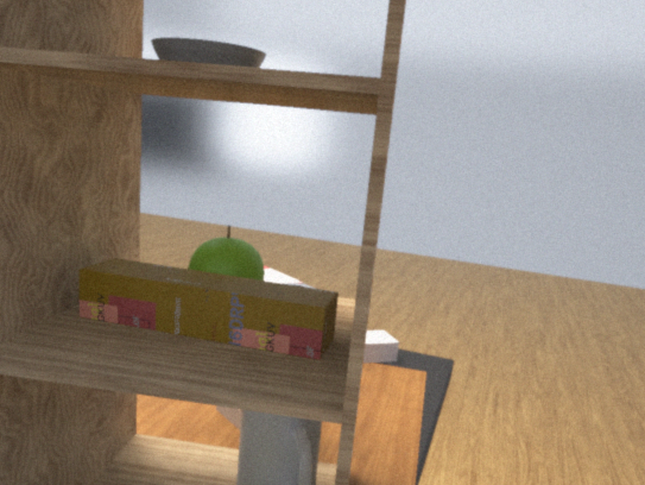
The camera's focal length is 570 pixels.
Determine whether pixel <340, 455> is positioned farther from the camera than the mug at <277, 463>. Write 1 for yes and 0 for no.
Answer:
0
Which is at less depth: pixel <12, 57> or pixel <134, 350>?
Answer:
pixel <12, 57>
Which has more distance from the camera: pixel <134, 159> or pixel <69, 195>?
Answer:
pixel <134, 159>
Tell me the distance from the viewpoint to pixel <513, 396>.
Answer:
226.0cm
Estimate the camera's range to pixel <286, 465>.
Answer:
45.9cm
